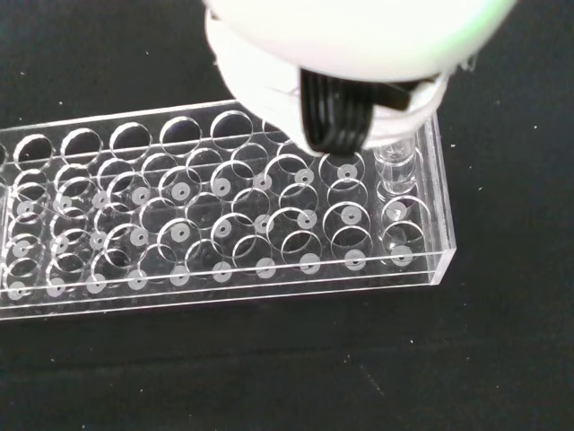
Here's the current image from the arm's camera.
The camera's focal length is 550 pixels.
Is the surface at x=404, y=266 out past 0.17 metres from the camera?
yep
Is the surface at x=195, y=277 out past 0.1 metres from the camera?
yep
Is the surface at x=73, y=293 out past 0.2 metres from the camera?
yep
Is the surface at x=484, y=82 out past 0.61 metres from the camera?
nope
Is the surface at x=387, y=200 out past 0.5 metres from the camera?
nope
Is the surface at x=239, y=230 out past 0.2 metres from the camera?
yep
